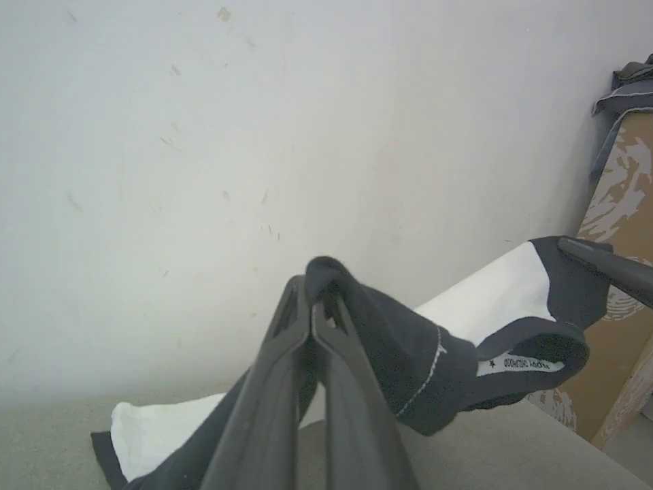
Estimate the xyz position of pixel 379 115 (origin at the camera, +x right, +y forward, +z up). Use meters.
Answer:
(0.089, 0.573, 0.223)

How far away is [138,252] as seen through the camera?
1.570 feet

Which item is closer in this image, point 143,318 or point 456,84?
point 143,318

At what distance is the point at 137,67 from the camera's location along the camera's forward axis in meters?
0.395

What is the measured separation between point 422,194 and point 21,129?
2.093 feet

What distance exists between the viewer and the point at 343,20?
487mm

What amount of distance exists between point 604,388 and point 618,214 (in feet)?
1.487

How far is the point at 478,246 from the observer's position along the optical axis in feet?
2.736

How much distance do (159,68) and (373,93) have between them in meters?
0.324

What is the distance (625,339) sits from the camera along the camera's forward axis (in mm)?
822

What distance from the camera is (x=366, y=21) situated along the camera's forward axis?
503 mm

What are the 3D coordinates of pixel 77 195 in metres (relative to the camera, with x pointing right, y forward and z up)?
(-0.322, 0.418, 0.063)

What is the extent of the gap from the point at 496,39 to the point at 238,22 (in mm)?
496

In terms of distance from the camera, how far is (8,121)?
1.175ft

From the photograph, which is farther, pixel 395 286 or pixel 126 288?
pixel 395 286

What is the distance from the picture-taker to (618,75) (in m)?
0.850

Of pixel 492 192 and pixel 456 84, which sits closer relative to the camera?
pixel 456 84
